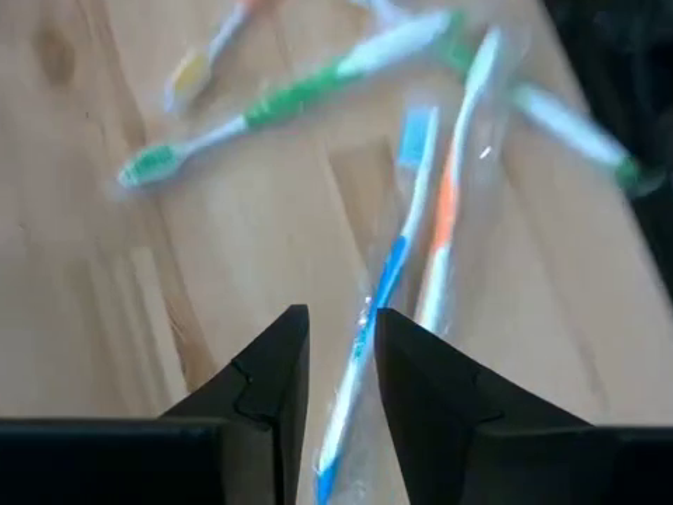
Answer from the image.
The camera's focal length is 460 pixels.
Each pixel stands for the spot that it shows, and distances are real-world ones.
**How far are pixel (x=303, y=355) and pixel (x=282, y=390) from each other? Reply in plain English.**
Roughly 0.02 m.

**How much further from the lens than pixel (x=303, y=355) is pixel (x=473, y=271)? Reply in plain English.**
It's 0.14 m deeper.

**Pixel (x=525, y=403) vs pixel (x=196, y=455): is the first one farther from the camera?**
yes

**Give me the depth of pixel (x=593, y=194). Reply in plain English.**
It's about 0.24 m away.

**What's the distance between pixel (x=597, y=72) and pixel (x=525, y=403)? Reply in plain English.**
0.24 m

**How far from the camera would you say pixel (x=282, y=390) is? Reply in plain English.**
It's about 0.07 m away.

**Where along the depth axis is pixel (x=597, y=72), counting from the camera? Reply in plain English.**
Close to 0.25 m.

